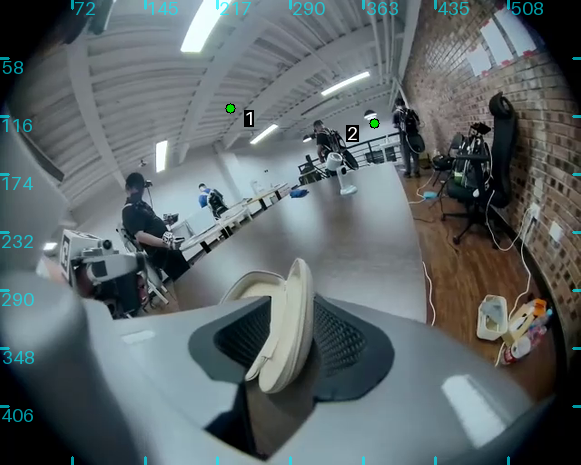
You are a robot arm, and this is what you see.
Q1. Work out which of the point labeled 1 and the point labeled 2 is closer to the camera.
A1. The point labeled 1

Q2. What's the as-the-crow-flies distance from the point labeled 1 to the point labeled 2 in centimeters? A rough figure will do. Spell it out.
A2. Four hundred sixty-three centimetres

